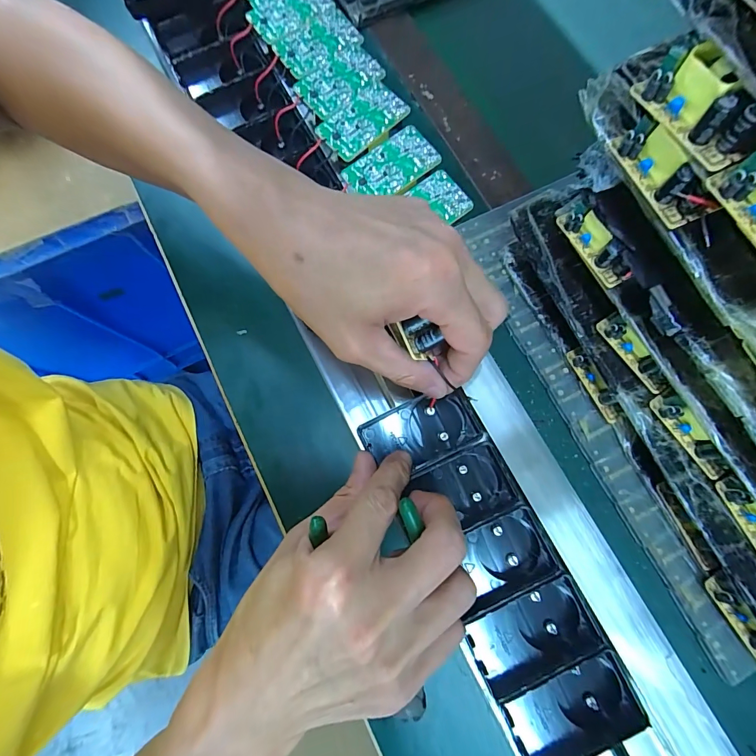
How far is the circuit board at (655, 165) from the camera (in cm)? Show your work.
Opposite edges: (630, 129), (696, 219)
True span ≈ 6.0 cm
Apparent span = √((696 − 630)² + (219 − 129)²) = 112 px
Focal length ≈ 380 px
Distance = focal length × true span / apparent span = 380 × 6.0 / 112 = 20.4 cm
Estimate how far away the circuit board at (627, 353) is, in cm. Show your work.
Opposite edges: (604, 318), (666, 390)
True span ≈ 6.8 cm
Apparent span = √((666 − 604)² + (390 − 318)²) = 95 px
Distance = focal length × true span / apparent span = 380 × 6.8 / 95 = 27.2 cm
